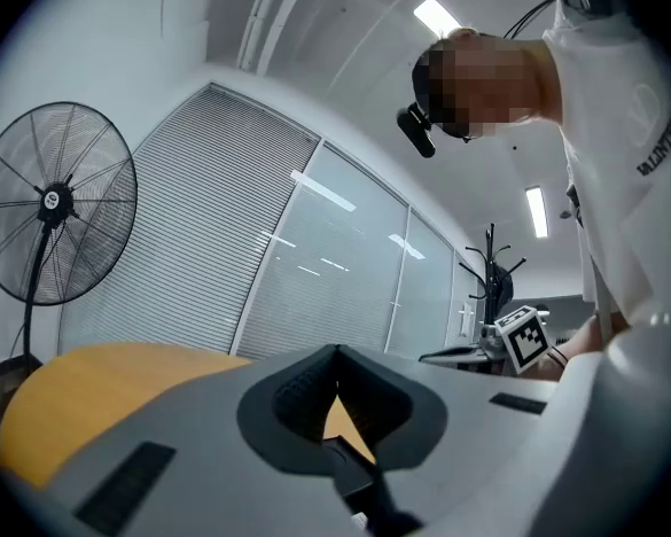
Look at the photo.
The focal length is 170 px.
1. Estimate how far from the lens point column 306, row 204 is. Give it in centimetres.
about 113.0 centimetres
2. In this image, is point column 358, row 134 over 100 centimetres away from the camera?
yes
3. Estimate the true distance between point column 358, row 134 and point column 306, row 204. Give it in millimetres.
about 1094 millimetres
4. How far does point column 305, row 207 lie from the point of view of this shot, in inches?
about 44.2 inches
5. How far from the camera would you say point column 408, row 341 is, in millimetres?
about 1543 millimetres
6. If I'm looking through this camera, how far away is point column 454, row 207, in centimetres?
about 250.5 centimetres
